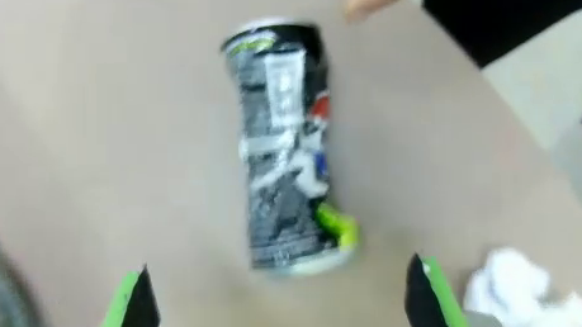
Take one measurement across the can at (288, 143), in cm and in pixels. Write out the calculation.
Real size ≈ 11.3 cm
Endpoints: (271, 21), (306, 273)
Size in the image = √((306 − 271)² + (273 − 21)²) = 254 px
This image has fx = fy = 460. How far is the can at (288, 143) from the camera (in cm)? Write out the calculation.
Depth = focal length × real size ÷ size in the image = 460 × 11.3 ÷ 254 = 20.5 cm
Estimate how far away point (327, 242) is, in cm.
19.2
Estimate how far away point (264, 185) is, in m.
0.202
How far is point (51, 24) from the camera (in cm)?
26.7
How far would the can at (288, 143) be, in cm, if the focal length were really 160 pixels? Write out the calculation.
Depth = focal length × real size ÷ size in the image = 160 × 11.3 ÷ 254 = 7.1 cm
